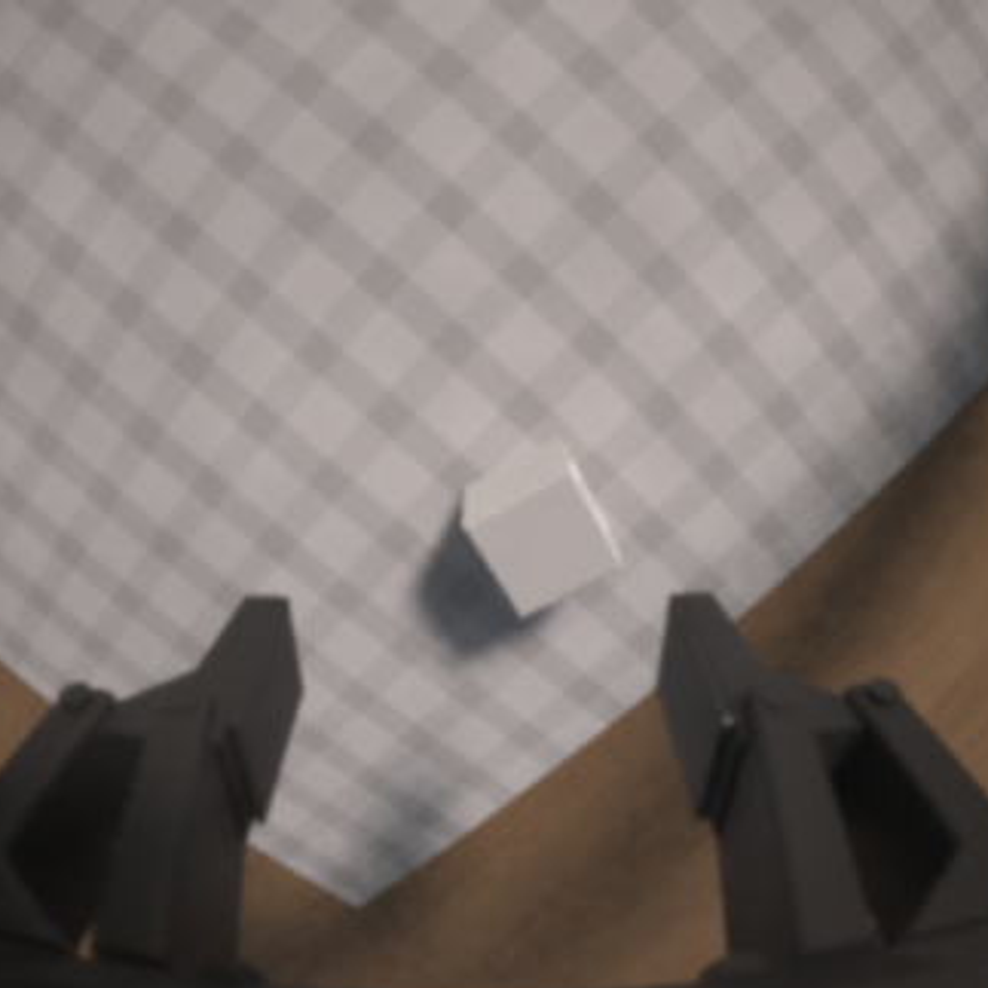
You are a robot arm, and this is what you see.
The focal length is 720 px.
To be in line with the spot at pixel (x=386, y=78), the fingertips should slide 0.02 m left.
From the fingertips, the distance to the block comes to 0.05 m.
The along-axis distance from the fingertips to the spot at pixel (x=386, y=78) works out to 0.08 m.
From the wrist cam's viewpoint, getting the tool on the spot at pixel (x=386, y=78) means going up.
